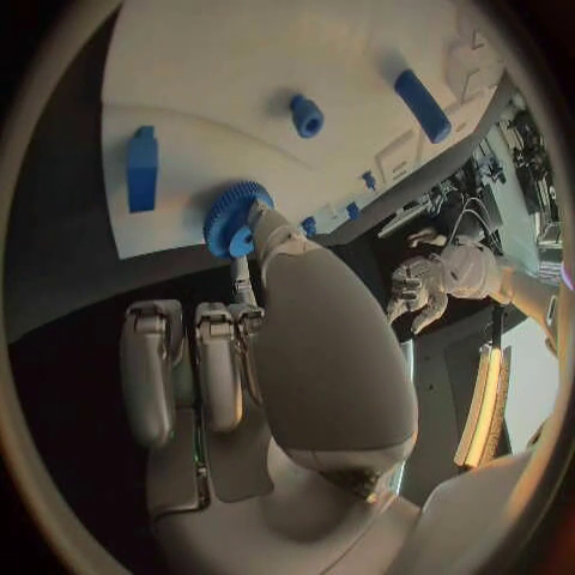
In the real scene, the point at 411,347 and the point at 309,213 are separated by 2.850 m, point to point.
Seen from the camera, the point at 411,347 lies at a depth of 2.035 m.
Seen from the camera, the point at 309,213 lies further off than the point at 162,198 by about 0.149 m.
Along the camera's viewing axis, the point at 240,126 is 0.062 m out.
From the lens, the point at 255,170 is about 0.100 m away.
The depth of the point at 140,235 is 0.092 m.
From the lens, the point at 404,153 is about 0.143 m away.
